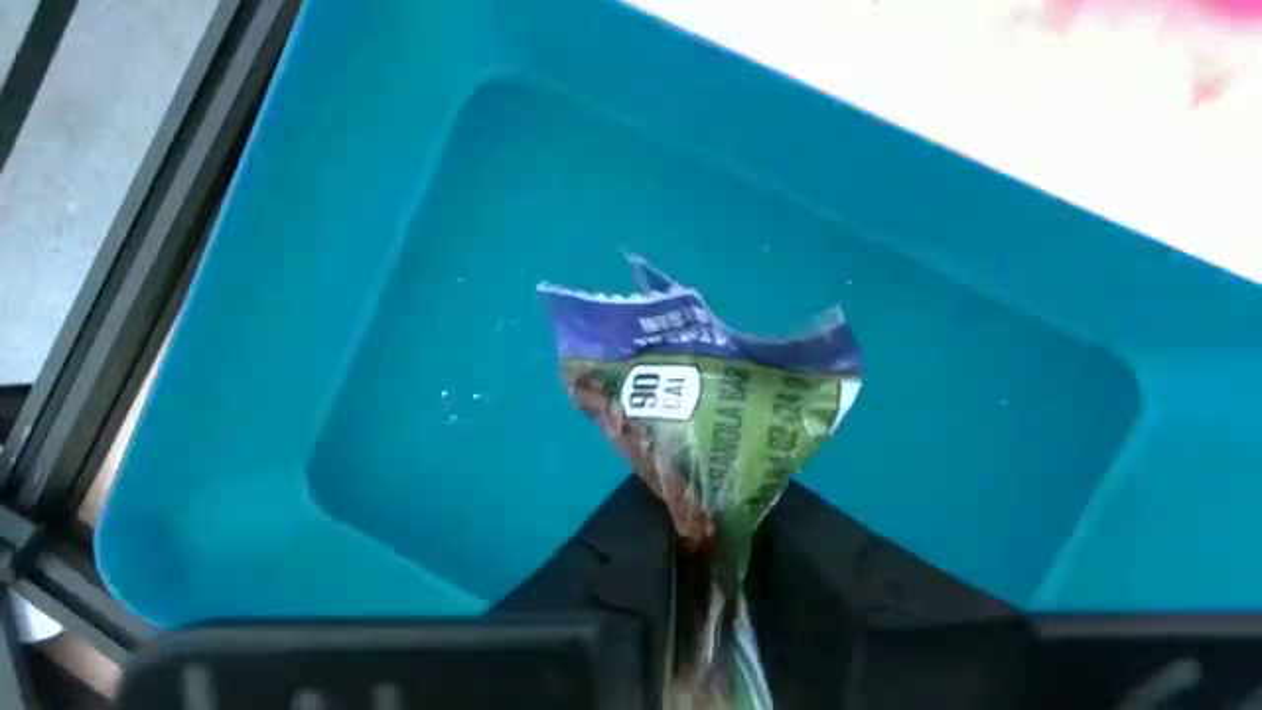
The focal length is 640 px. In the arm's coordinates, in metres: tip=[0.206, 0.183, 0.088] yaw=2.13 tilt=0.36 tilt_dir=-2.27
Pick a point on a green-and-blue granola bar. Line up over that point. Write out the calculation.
Green-and-blue granola bar: pixel (704, 403)
Going straight down, the gripper lands at: (695, 472)
Error right in the picture ≈ 0.002 m
Error up in the picture ≈ 0.014 m
Picture right, in the arm's axes = (cos(yaw), sin(yaw)) = (cos(2.13), sin(2.13)) = (-0.531, 0.848)
Picture up, in the arm's axes = (-sin(yaw), cos(yaw)) = (-0.848, -0.531)
Move = error right × picture right + error up × picture up = 0.002 × (-0.531, 0.848) + 0.014 × (-0.848, -0.531) = (-0.013, -0.006) m
Target = tip + move = (0.206, 0.183) + (-0.013, -0.006) = (0.193, 0.177) m
Distance to move = √((-0.013)² + (-0.006)²) = 0.014 m
Lined up before moving (within 0.02 m)? 0.014 < 0.02, so yes
